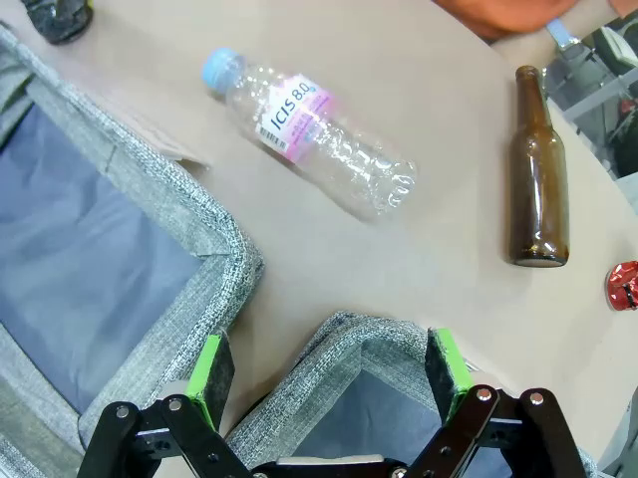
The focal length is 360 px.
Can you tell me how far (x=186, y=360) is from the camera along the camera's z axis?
0.493 ft

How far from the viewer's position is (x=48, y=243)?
0.23 m

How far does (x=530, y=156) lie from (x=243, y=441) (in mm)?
299

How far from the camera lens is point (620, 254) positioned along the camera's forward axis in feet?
1.04

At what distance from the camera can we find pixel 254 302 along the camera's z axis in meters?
0.25

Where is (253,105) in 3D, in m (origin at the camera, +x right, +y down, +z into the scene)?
(-0.047, -0.101, 0.242)

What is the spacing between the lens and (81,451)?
19.8 centimetres

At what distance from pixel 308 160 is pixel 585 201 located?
0.30m

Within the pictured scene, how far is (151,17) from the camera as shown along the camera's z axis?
10.65 inches

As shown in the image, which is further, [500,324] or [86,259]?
[500,324]

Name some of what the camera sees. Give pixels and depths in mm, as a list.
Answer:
- brown bottle (538, 190): 257 mm
- labelled plastic bottle (310, 129): 236 mm
- red can (623, 287): 281 mm

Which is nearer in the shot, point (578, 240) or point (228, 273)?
point (228, 273)

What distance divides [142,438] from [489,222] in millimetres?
297

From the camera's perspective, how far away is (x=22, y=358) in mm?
210

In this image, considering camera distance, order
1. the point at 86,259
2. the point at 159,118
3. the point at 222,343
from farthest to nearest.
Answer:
the point at 159,118, the point at 86,259, the point at 222,343

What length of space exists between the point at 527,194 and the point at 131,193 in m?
0.31

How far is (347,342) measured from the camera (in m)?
0.17

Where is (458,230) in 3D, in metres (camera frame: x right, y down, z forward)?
(0.115, -0.013, 0.285)
